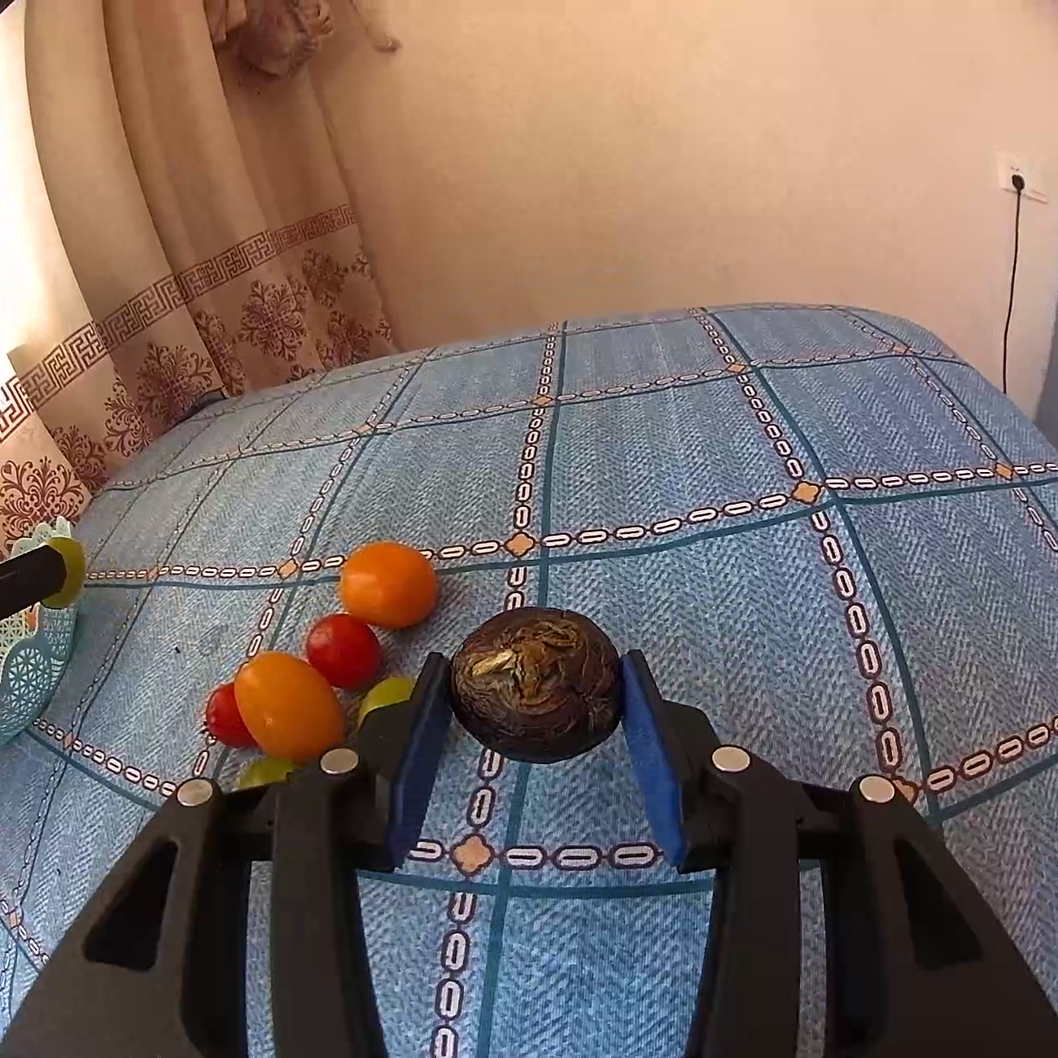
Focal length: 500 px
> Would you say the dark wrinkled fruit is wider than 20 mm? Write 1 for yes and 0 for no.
1
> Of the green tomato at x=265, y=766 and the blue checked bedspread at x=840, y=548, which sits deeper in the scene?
The blue checked bedspread
